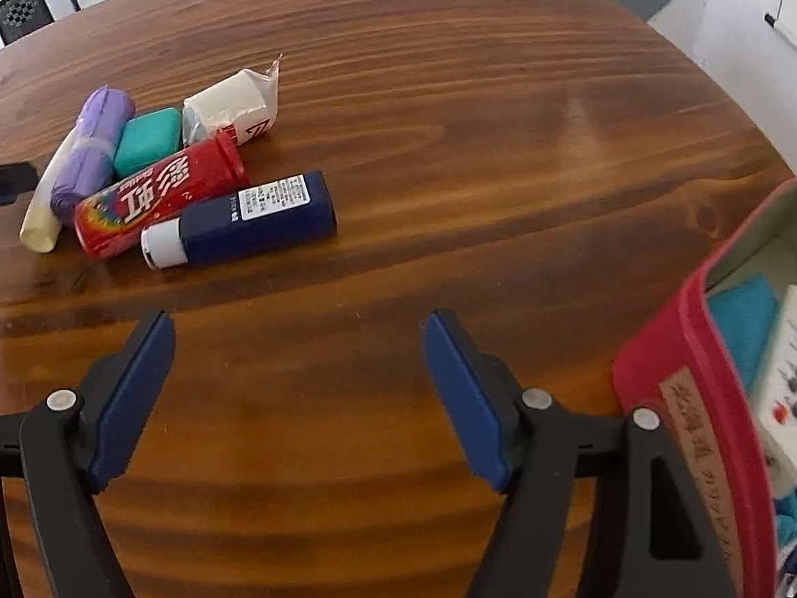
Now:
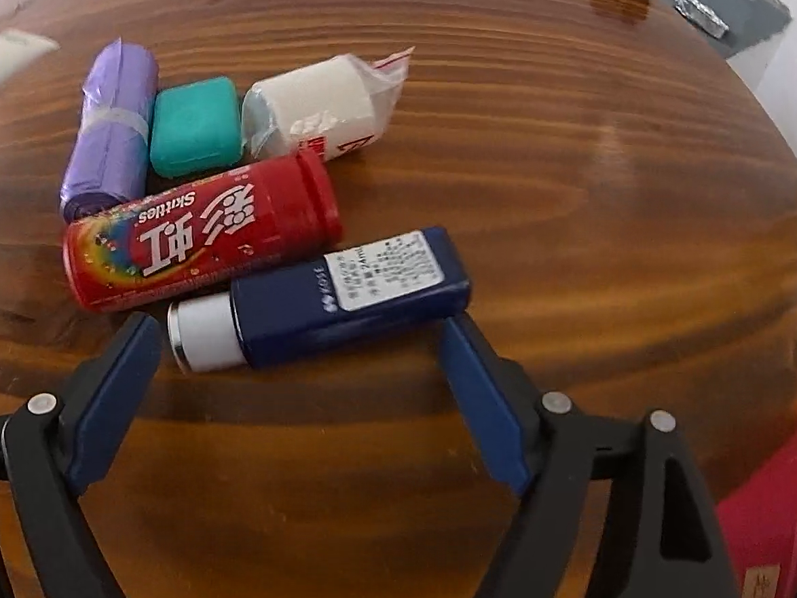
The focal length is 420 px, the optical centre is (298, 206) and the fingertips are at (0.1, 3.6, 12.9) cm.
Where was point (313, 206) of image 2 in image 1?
[227, 166]
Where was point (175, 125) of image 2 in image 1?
[131, 144]
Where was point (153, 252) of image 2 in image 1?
[130, 206]
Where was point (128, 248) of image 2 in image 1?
[114, 207]
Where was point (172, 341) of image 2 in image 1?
[143, 251]
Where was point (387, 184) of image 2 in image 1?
[289, 150]
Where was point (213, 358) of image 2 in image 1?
[169, 259]
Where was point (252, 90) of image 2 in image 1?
[185, 104]
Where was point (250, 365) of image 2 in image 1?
[190, 262]
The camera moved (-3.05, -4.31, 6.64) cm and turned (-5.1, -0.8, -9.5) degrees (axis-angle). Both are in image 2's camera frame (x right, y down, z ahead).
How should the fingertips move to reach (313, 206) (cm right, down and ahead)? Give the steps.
Same point in image 1: (227, 166)
Lens distortion: small
With the camera's turn undone = (227, 166) rotated by (5.1, 0.8, 9.5) degrees = (243, 117)
Shift in y = 117 - 206 = -89 px
Pixels from centre = 117 - 206 = -89 px
Depth = (focal length * move down - pixels from centre * move ahead) / shift = (420 * (-4.31) - (-89) * 6.64) / (-89) = (-1810.2 - (-590.96)) / (-89) = -1219.24 / (-89) = 13.7 cm
Right of the camera = (x - centre x) * depth / focal length = (313 - 298) * 13.7 / 420 = 0.5 cm
Down from the camera = (y - centre y) * depth / focal length = (206 - 206) * 13.7 / 420 = 0.0 cm
Offset = (right, down, depth) - fingertips = (0.5, 0.0, 13.7) - (0.1, 3.6, 12.9) = (0.4, -3.6, 0.8) cm
Between the fingers? no
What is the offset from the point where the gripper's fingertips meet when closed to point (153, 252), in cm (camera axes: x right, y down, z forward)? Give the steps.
Same point in image 1: (130, 206)
Lens distortion: small
With the camera's turn undone = (130, 206) rotated by (5.1, 0.8, 9.5) degrees = (141, 141)
Shift in y = 141 - 252 = -111 px
Pixels from centre = 141 - 206 = -65 px
Depth = (focal length * move down - pixels from centre * move ahead) / shift = (420 * (-4.31) - (-65) * 6.64) / (-111) = (-1810.2 - (-431.6)) / (-111) = -1378.6 / (-111) = 12.4 cm
Right of the camera ≈ -4.5 cm
Down from the camera ≈ 1.4 cm
Offset = (right, down, depth) - fingertips = (-4.5, 1.4, 12.4) - (0.1, 3.6, 12.9) = (-4.6, -2.2, -0.5) cm
Between the fingers? no
